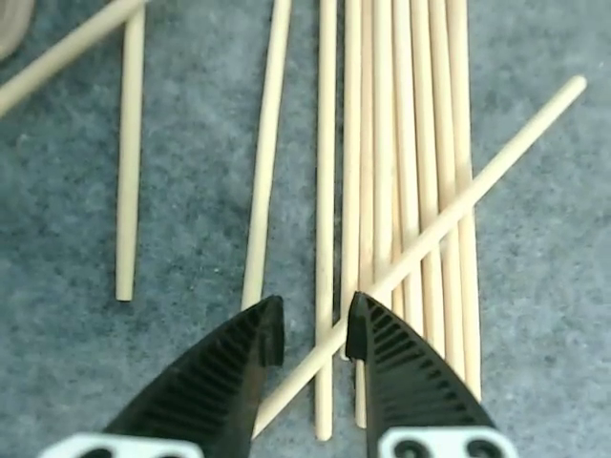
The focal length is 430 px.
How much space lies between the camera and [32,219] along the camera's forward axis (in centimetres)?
15.1

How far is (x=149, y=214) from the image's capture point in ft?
0.508

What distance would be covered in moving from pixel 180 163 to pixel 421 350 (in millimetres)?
107

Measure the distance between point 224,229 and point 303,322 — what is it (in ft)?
0.144

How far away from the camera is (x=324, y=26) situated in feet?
0.534

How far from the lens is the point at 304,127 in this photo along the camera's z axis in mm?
163

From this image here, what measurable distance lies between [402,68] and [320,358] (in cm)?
10.9

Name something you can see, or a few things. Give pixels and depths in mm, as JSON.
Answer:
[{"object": "single chopstick", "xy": [326, 191], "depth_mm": 157}]

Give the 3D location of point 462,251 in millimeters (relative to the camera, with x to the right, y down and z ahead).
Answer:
(54, 8, 160)

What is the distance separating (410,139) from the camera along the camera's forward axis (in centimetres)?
16.0

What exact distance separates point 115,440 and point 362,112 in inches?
5.09

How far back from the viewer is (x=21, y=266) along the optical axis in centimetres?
14.8

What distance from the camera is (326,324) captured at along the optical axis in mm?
153

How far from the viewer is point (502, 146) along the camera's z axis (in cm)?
16.6

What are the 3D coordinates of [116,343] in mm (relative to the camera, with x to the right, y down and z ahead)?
(-69, 40, 149)
